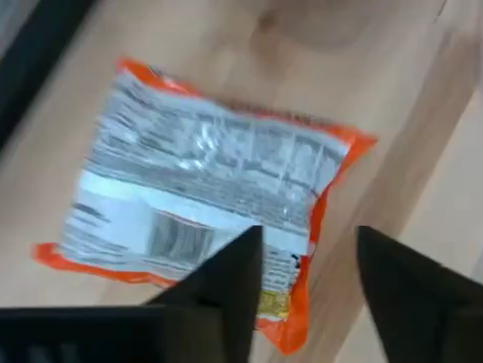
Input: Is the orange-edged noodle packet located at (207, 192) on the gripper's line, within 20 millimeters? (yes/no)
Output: No.
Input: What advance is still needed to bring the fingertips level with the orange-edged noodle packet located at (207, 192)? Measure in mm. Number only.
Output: 62
